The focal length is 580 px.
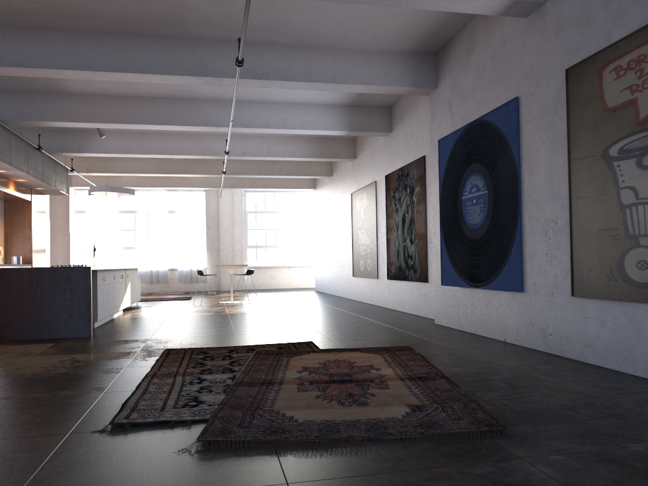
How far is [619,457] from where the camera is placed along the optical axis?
8.75 feet

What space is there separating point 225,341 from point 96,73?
3.87 meters

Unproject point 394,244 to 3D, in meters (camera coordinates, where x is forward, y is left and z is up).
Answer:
(11.33, -1.38, -0.03)

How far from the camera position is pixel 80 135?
43.1ft

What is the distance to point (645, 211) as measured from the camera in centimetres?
438

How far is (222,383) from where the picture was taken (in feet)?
14.8

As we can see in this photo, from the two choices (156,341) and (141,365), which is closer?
(141,365)

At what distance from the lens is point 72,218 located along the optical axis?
18.8 meters

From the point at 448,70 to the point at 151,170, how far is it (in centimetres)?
1032

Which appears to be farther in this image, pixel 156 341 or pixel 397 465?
pixel 156 341

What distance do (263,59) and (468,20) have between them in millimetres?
2777

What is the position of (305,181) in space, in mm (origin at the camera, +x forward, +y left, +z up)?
(19883, 622, 2066)

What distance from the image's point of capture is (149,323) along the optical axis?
972 centimetres

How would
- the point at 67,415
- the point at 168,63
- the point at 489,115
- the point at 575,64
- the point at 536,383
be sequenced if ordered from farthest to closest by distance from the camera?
the point at 168,63
the point at 489,115
the point at 575,64
the point at 536,383
the point at 67,415

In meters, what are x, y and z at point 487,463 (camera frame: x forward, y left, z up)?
(2.64, -0.75, -1.02)

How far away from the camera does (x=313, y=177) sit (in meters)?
17.2

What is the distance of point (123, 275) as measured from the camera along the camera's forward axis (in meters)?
11.8

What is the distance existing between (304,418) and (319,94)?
8.04 m

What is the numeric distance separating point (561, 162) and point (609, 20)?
1286 mm

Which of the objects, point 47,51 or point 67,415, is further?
point 47,51

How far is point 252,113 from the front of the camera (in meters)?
10.9

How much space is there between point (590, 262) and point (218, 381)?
332 cm

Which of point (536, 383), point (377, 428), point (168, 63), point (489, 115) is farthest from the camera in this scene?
point (168, 63)
